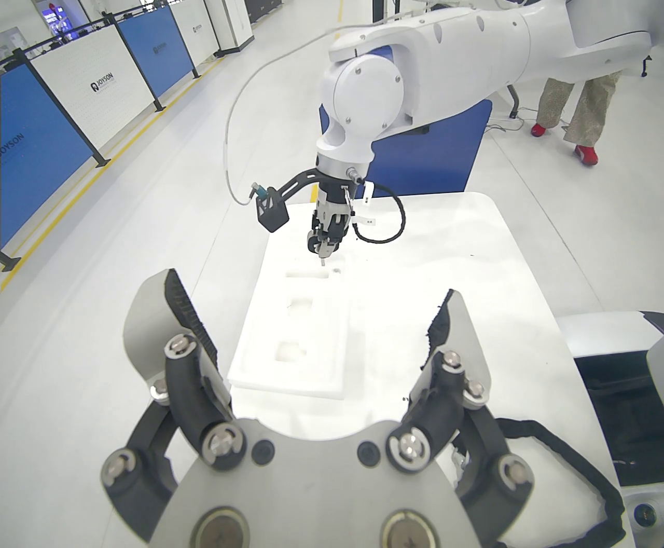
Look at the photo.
Question: I want to know how far the tray located at x=294, y=331 is from the camera. (in metres)
Answer: 0.465 m.

Question: Work out how far the blue panel located at x=429, y=155 is from the camera's viewpoint. (in metres)
Answer: 0.642 m.

Question: Compute the norm of the vector from the tray located at x=294, y=331 to the point at x=111, y=181. (in metres)
Answer: 3.004 m.

Question: Tell me if the point at x=528, y=158 is farther away than the point at x=506, y=122.
Answer: No.

Question: Along the viewing direction, how far away is the point at x=183, y=423? (in metres)
Answer: 0.068 m.

Question: Does the point at x=111, y=181 or the point at x=340, y=413 sit farther from the camera?
Answer: The point at x=111, y=181.

Question: Could you figure out which of the point at x=268, y=179 and the point at x=295, y=244 is farther away?
Answer: The point at x=268, y=179.

Question: Length of the straight line joining the blue panel located at x=429, y=155 and the point at x=506, y=122? (in metres)
Answer: 2.063 m.

